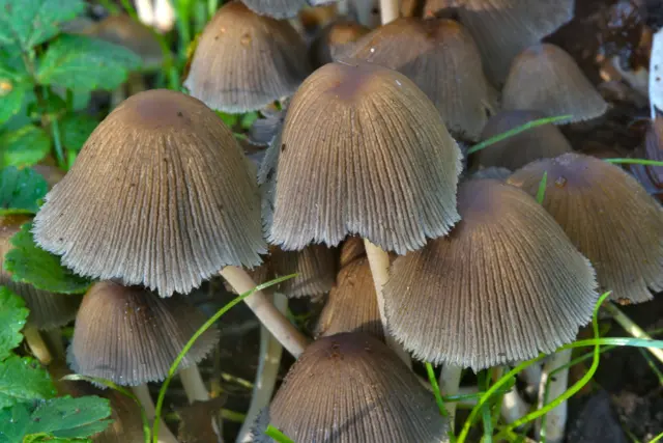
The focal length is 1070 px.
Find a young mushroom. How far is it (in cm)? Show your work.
Location: (551, 85)
Opposite edges: (510, 70), (607, 108)
Size in the image = sqrt((607 - 510)^2 + (108 - 70)^2) = 104 px
Actual size ≈ 2.1 cm
Distance from the camera = focal length * actual size / size in the image = 1070 * 2.1 / 104 = 21.6 cm
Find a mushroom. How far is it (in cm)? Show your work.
Location: (361, 166)
Opposite edges: (338, 62), (396, 347)
Size in the image = sqrt((396 - 338)^2 + (347 - 62)^2) = 291 px
Actual size ≈ 4.4 cm
Distance from the camera = focal length * actual size / size in the image = 1070 * 4.4 / 291 = 16.2 cm
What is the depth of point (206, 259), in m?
0.17
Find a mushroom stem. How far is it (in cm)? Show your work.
Location: (379, 283)
Opposite edges: (367, 240), (410, 368)
Size in the image = sqrt((410 - 367)^2 + (368 - 240)^2) = 135 px
Actual size ≈ 2.3 cm
Distance from the camera = focal length * actual size / size in the image = 1070 * 2.3 / 135 = 18.2 cm
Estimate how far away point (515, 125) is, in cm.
20.7
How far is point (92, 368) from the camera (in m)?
0.18
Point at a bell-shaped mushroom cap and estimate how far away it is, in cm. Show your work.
Location: (154, 198)
Opposite edges: (34, 231), (248, 173)
Size in the image = sqrt((248 - 34)^2 + (231 - 173)^2) = 222 px
Actual size ≈ 3.5 cm
Distance from the camera = focal length * actual size / size in the image = 1070 * 3.5 / 222 = 16.9 cm
